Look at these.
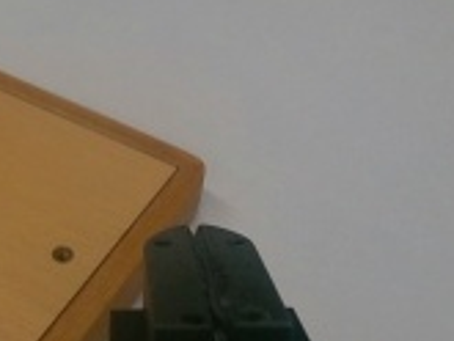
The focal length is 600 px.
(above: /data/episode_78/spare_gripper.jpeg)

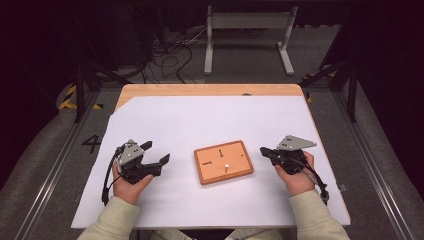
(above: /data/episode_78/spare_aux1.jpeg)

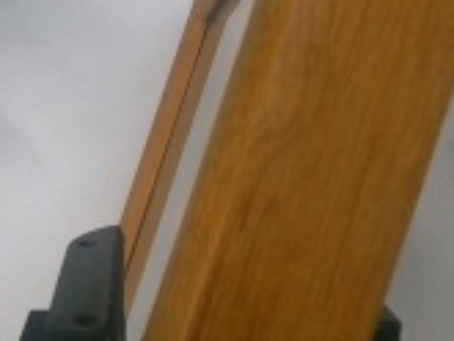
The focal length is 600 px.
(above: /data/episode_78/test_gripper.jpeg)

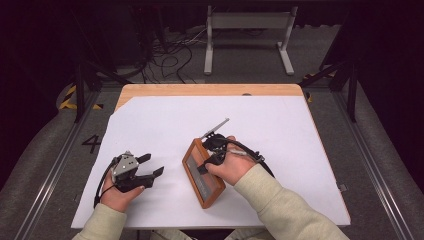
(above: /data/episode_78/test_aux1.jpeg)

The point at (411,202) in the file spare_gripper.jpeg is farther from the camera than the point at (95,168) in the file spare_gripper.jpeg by 4.4 cm.
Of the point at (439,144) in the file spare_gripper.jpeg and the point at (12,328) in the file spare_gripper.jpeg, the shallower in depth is the point at (12,328) in the file spare_gripper.jpeg.
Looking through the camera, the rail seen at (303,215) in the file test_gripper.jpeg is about 6.4 cm away.
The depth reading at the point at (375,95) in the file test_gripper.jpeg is 6.5 cm.
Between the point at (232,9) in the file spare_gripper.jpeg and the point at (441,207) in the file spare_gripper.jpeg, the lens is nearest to the point at (441,207) in the file spare_gripper.jpeg.
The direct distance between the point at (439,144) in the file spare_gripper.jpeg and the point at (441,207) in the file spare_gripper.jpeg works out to 3.8 cm.
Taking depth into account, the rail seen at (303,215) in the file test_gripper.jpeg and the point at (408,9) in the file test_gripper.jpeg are 2.3 cm apart.
